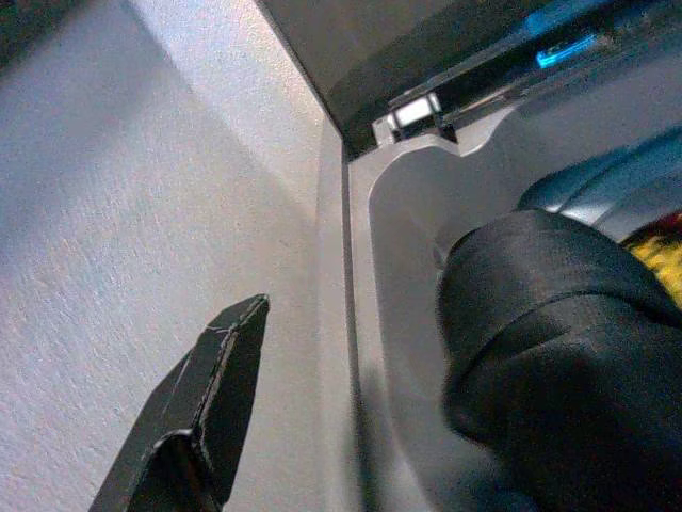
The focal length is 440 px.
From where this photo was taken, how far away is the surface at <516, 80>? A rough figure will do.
The camera is 25 centimeters from the surface at <516, 80>.

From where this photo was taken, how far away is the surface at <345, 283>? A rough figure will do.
The camera is 19 centimeters from the surface at <345, 283>.

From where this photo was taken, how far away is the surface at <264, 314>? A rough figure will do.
The camera is 10 centimeters from the surface at <264, 314>.

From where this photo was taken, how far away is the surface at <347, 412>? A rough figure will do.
The camera is 15 centimeters from the surface at <347, 412>.

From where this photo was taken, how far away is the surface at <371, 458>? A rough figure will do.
The camera is 15 centimeters from the surface at <371, 458>.

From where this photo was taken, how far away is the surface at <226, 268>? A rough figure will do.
The camera is 35 centimeters from the surface at <226, 268>.

